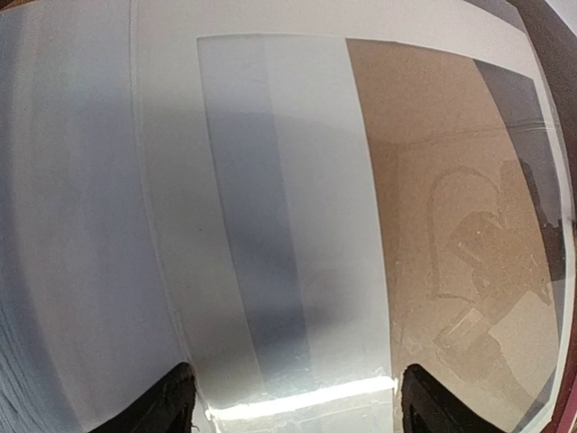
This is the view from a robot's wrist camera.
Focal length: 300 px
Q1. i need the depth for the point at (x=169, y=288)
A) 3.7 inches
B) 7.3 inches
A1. A)

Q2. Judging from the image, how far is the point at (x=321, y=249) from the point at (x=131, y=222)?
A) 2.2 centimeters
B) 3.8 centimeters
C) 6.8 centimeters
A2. C)

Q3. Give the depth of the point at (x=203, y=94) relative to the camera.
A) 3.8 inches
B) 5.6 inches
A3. A)

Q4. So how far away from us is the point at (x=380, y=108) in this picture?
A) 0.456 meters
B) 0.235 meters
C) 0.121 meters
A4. C)

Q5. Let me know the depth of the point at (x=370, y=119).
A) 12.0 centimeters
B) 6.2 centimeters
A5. A)

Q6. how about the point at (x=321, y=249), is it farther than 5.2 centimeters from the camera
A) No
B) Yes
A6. B)

